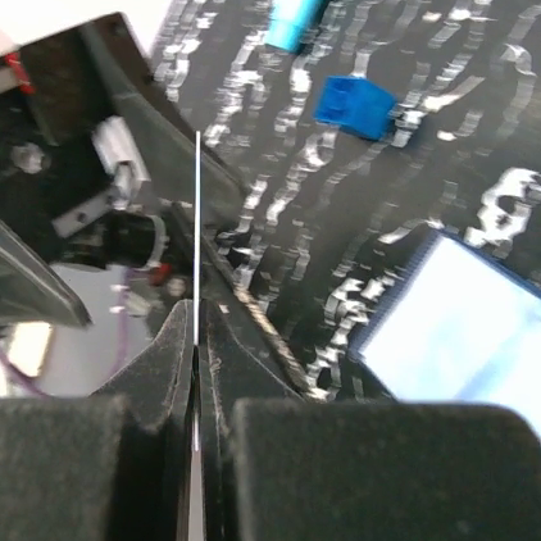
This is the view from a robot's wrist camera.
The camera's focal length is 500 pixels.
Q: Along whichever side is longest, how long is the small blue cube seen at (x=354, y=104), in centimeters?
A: 5 centimeters.
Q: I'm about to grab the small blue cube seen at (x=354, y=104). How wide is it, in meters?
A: 0.04 meters.
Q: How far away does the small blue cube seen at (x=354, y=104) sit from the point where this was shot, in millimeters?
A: 334 millimeters.
